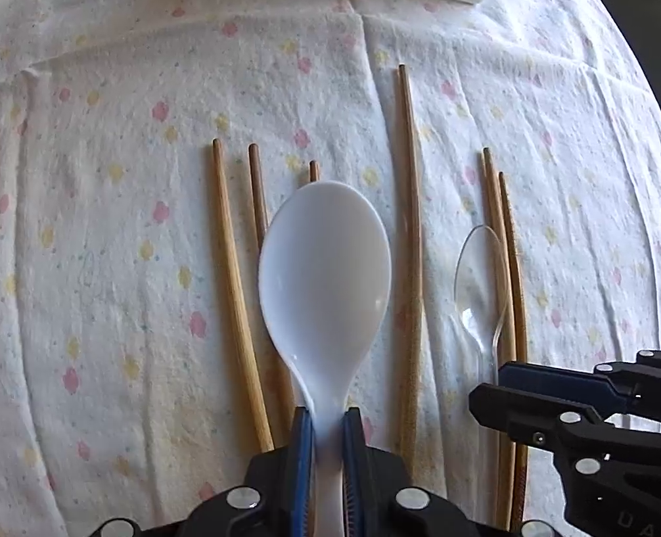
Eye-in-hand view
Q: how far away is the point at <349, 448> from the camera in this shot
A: 9.2 centimeters
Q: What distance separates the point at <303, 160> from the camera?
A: 17.4 centimeters
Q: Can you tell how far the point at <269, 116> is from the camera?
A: 17.4 centimeters
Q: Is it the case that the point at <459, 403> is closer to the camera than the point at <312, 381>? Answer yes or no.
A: no
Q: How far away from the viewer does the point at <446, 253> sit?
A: 17.8 centimeters
